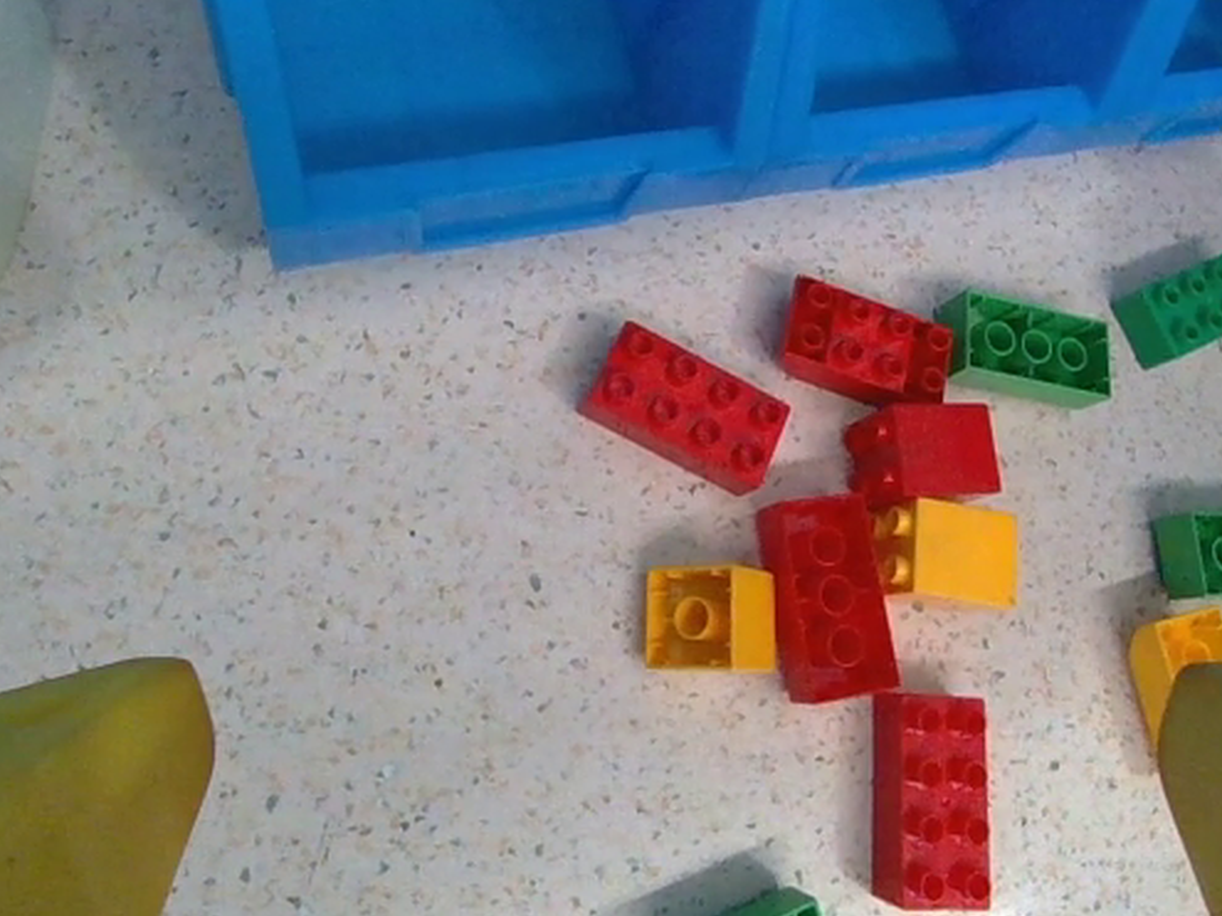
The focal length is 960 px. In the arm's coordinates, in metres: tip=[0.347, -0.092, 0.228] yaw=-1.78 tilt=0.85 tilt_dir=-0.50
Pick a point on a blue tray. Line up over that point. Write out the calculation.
Blue tray: pixel (517, 201)
Where the gripper would land: (457, 697)
Offset right in the picture ≈ 0.002 m
Offset up in the picture ≈ 0.141 m
Picture right, in the arm's axes = (cos(yaw), sin(yaw)) = (cos(-1.78), sin(-1.78)) = (-0.208, -0.978)
Picture up, in the arm's axes = (-sin(yaw), cos(yaw)) = (0.978, -0.208)
Move = offset right × picture right + offset up × picture up = 0.002 × (-0.208, -0.978) + 0.141 × (0.978, -0.208) = (0.137, -0.031) m
New position = tip + move = (0.347, -0.092) + (0.137, -0.031) = (0.484, -0.123) m
Distance to move = √(0.137² + (-0.031)²) = 0.140 m
Lined up to begin with (within 0.02 m)? 0.140 ≥ 0.02, so no
